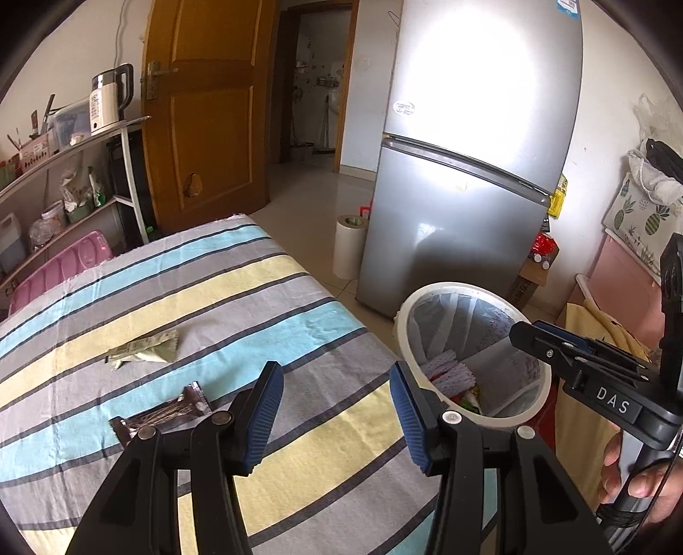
Judging by eye, the spot at pixel x=312, y=229 is 1.4 m from the camera.
The distance between the lens and the spot at pixel x=322, y=84 is 2.6 m.
The image puts the spot at pixel x=477, y=303 at a depth of 0.4 m.
In this image, the depth of the spot at pixel x=299, y=93 is roughly 2.4 m.
From where the picture was taken, the spot at pixel x=379, y=319 is about 1.0 m away.
The real-world distance between the spot at pixel x=506, y=179 and the spot at pixel x=299, y=93 is approximately 3.0 m.
The range from the camera to the spot at pixel x=324, y=144 is 3.2 m.
The camera sees the spot at pixel x=506, y=179 at a depth of 0.5 m.
